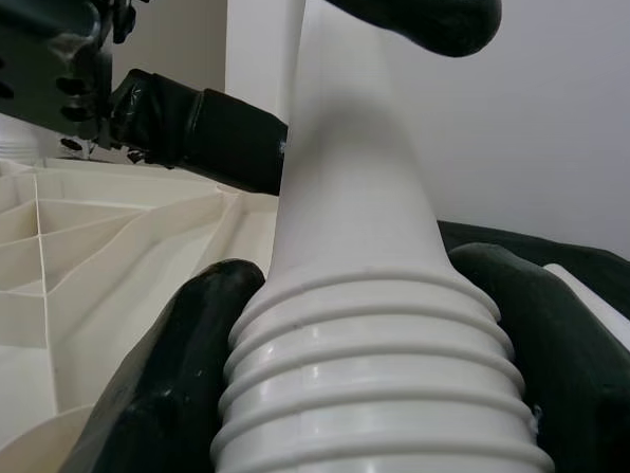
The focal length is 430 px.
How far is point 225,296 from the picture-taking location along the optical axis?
0.241 ft

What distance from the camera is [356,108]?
0.108 metres

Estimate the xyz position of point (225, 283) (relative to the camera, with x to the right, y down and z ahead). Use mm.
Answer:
(-16, 8, 76)

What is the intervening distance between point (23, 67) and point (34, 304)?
185mm

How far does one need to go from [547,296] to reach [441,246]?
20mm

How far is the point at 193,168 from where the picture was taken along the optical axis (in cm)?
12.5

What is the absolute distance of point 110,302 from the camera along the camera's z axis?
0.855ft

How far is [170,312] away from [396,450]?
0.040 meters

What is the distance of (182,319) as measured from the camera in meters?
0.068

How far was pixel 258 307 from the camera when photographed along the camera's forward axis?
64 millimetres

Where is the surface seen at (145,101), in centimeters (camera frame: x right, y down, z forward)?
(-4.5, -3.6, 11.1)

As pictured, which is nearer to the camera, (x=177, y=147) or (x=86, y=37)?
(x=86, y=37)

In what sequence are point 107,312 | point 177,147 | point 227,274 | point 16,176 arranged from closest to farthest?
point 227,274, point 177,147, point 107,312, point 16,176

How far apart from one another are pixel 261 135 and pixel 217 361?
3.06 inches

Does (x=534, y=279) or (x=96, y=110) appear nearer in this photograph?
(x=534, y=279)

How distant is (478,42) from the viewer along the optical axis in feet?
0.239

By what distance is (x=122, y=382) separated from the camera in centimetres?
6.1

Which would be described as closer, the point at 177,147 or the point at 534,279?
the point at 534,279

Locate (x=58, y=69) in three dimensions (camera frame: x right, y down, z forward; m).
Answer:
(-0.046, -0.030, 0.075)

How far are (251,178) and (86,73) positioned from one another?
56 mm

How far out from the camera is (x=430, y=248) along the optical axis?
0.073 m

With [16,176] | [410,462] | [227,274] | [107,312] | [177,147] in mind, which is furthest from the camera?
[16,176]

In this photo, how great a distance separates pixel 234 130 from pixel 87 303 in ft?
0.584
